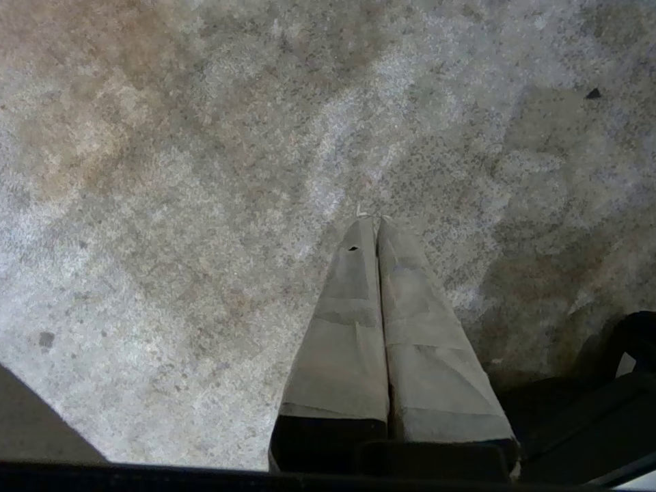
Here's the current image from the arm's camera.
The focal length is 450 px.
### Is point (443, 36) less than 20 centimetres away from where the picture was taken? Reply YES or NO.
NO

